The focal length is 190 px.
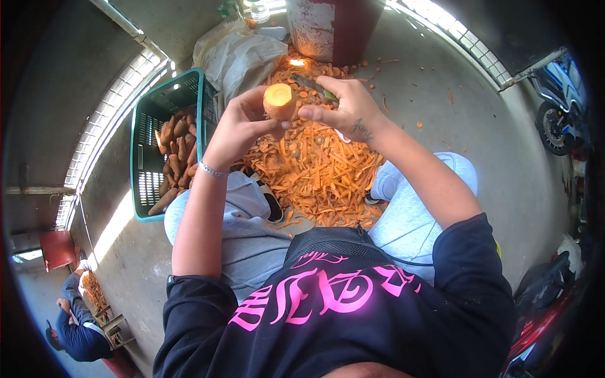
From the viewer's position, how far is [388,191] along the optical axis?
58.6 centimetres

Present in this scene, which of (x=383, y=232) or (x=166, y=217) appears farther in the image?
(x=383, y=232)

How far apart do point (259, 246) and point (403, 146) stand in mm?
326

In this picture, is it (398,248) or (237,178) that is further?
(237,178)

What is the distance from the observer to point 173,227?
307 mm

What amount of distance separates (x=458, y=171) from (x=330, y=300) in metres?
0.330

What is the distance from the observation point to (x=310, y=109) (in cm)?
21.8

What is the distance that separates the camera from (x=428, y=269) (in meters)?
0.318

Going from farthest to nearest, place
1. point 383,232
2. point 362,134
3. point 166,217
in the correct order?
1. point 383,232
2. point 166,217
3. point 362,134

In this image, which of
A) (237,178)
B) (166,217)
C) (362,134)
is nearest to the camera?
(362,134)

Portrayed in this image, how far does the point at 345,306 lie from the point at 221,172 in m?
0.237

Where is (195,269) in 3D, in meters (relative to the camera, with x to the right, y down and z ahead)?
(-0.171, 0.127, 0.253)

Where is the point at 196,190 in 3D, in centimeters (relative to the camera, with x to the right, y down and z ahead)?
(-15.2, 0.1, 24.5)

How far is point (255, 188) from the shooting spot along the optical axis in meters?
0.627

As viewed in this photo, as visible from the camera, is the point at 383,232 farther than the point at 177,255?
Yes

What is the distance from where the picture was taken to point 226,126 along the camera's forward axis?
23.1cm

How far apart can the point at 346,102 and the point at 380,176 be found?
1.502 feet

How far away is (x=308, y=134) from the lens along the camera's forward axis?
64.0cm

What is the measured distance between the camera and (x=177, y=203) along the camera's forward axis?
33.0cm

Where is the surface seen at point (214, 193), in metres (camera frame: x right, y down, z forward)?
(-0.123, 0.006, 0.250)

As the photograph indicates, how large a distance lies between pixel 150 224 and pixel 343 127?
107.6cm

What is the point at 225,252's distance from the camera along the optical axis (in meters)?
0.342

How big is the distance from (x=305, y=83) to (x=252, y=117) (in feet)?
0.324
